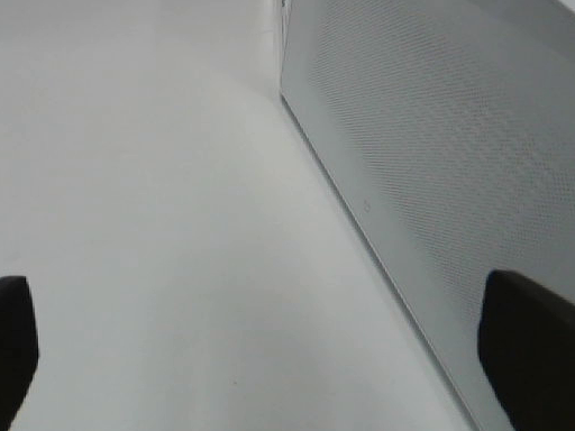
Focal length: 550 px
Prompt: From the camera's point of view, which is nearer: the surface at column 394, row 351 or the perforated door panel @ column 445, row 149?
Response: Going with the perforated door panel @ column 445, row 149.

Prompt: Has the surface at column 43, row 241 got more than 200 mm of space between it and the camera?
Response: yes

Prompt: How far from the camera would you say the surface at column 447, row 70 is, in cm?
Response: Roughly 29.3 cm from the viewpoint.

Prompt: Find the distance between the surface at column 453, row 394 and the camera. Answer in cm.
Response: 36.8 cm, roughly.

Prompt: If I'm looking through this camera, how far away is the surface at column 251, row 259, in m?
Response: Around 0.411 m.

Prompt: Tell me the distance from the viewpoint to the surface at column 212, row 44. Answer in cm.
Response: That's 56.1 cm.

